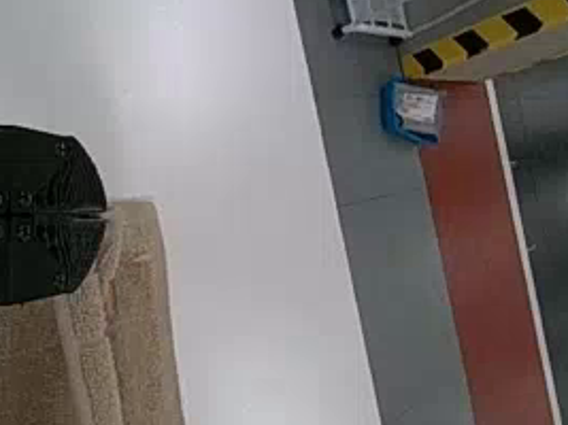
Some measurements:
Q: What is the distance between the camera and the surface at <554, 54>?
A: approx. 219.5 centimeters
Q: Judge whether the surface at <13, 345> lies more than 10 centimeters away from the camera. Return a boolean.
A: true
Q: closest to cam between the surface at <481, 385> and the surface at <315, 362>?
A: the surface at <315, 362>
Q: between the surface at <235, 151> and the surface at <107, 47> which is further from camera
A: the surface at <235, 151>
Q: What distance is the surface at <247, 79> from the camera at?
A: approx. 37.4 centimeters
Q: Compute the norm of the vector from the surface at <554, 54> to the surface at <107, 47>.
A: approx. 242.0 centimeters
